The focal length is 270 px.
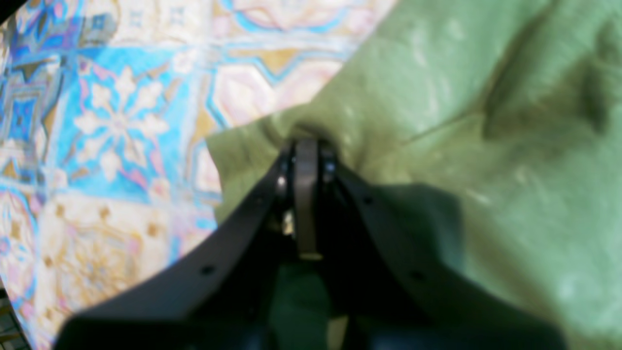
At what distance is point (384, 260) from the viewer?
6.1cm

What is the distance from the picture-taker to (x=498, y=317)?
4.6 cm

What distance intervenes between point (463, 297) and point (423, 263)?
0.010 metres

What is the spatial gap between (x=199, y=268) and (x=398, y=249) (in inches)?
1.80

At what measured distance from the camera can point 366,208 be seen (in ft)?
0.259

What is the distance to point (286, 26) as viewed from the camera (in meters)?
0.139

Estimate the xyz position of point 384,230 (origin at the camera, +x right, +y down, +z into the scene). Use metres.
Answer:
(0.020, 0.015, 0.070)

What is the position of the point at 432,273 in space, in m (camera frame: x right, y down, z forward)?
(0.026, 0.021, 0.056)

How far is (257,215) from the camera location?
0.252ft

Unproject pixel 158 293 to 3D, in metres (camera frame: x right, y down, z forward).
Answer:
(-0.029, 0.022, 0.050)

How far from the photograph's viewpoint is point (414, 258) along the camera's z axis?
0.061 meters

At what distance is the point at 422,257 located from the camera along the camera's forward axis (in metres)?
0.061

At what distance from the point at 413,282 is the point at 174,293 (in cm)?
4.7

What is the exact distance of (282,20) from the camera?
0.140 metres

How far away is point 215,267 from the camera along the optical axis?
0.058m
